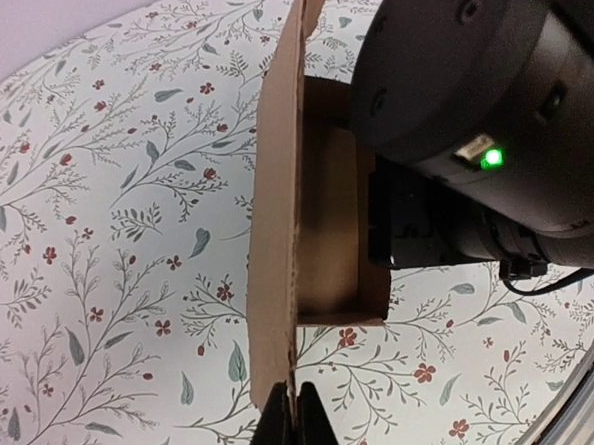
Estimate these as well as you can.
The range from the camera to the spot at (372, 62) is 75 millimeters.
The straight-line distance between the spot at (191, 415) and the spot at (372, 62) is 259 millimeters.
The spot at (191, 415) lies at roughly 225 millimeters from the camera.
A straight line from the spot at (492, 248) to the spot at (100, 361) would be 284 millimeters long.
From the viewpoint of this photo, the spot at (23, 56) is 345 millimeters away.
